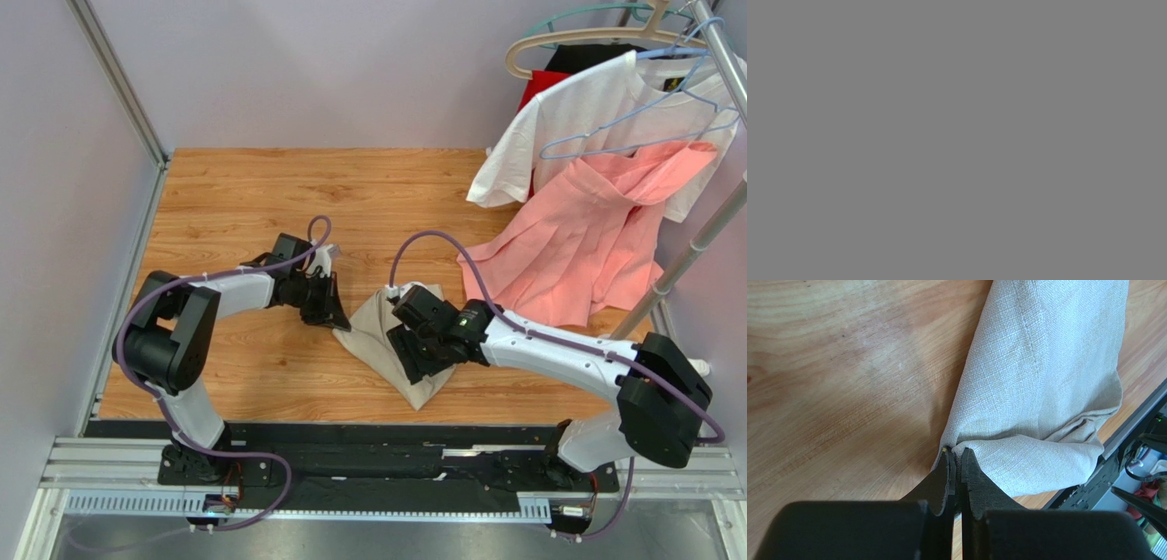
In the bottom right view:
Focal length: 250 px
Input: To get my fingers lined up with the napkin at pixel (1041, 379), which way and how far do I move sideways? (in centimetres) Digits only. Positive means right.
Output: 5.8
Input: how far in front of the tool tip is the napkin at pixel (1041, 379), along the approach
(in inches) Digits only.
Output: 2.3
